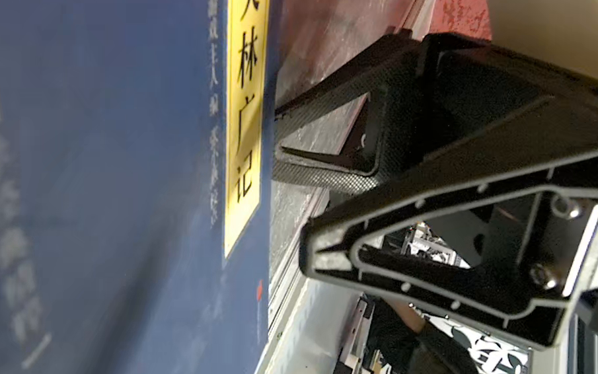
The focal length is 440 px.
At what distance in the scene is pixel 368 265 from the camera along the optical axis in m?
0.130

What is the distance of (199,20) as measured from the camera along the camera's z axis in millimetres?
94

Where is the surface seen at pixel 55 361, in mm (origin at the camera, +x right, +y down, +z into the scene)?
(-53, 35, 95)

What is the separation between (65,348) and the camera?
97 mm

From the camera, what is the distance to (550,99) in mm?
134

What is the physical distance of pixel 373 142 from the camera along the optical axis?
0.635 ft

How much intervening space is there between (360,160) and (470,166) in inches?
3.09

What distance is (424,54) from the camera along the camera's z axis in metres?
0.182

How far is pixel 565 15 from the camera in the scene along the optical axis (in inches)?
5.57

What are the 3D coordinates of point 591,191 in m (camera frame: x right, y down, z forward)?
(0.070, 0.000, 0.124)

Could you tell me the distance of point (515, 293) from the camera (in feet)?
0.473

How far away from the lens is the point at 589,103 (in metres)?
0.132

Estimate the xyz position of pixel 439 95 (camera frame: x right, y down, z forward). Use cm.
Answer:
(5.2, -3.4, 17.8)
